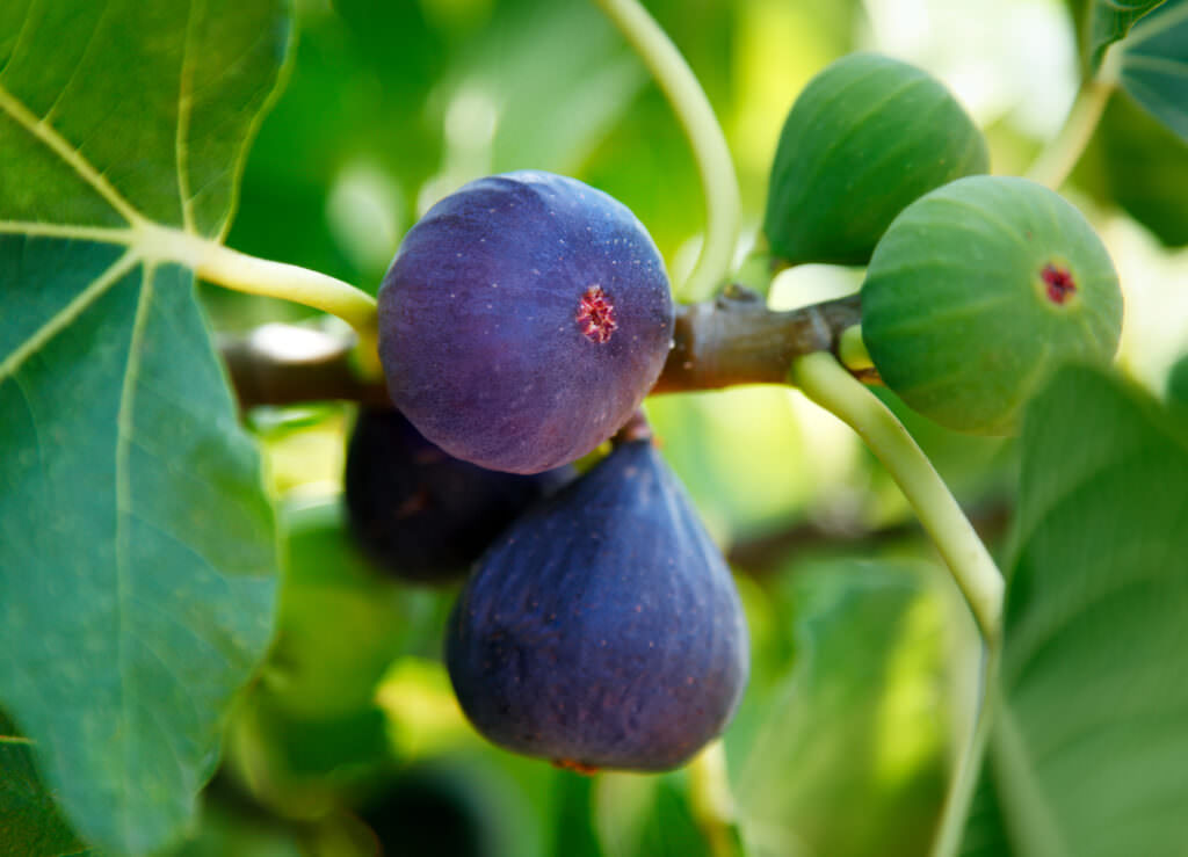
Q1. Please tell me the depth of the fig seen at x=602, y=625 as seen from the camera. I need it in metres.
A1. 0.268 metres

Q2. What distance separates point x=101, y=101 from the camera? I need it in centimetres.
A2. 25.6 centimetres

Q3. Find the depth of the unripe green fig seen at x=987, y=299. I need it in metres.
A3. 0.246 metres

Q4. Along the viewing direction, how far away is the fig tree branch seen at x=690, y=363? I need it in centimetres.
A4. 28.1 centimetres

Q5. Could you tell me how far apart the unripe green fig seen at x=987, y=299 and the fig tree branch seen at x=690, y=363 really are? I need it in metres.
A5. 0.054 metres

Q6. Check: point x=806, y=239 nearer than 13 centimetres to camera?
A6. no

